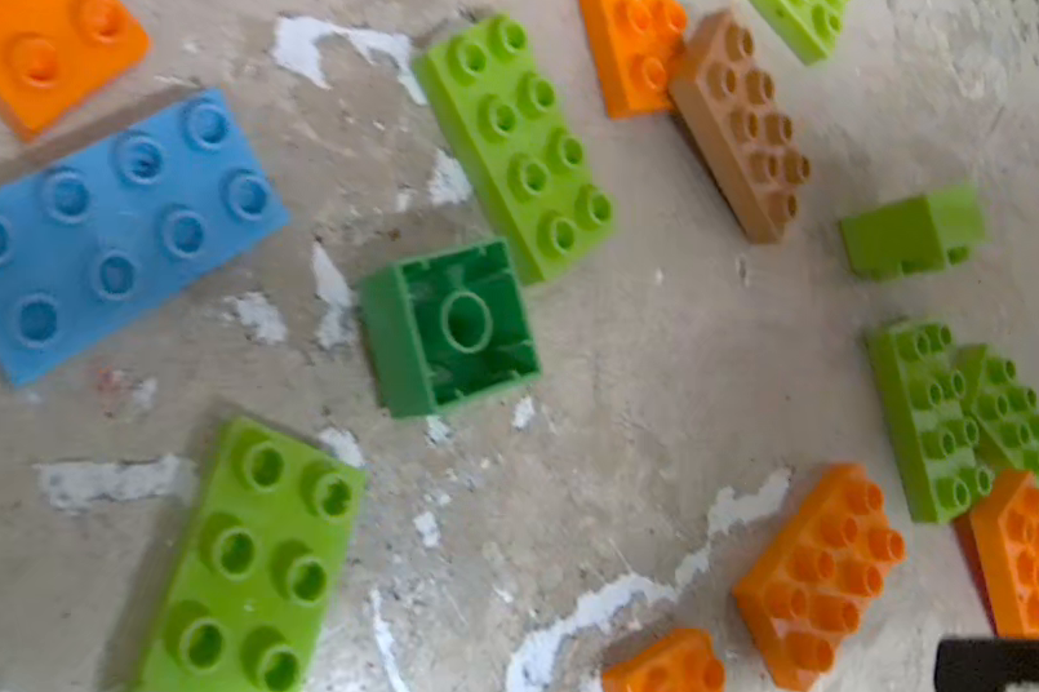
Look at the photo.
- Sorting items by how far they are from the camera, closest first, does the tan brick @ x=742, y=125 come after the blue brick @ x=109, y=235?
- yes
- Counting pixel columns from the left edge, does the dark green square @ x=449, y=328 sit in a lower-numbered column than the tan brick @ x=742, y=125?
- yes
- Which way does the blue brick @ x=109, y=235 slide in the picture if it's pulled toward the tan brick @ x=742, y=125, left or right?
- right
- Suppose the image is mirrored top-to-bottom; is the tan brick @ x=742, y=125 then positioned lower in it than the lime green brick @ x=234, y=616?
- yes
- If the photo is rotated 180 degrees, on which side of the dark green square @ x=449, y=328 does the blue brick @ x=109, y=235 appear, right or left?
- right
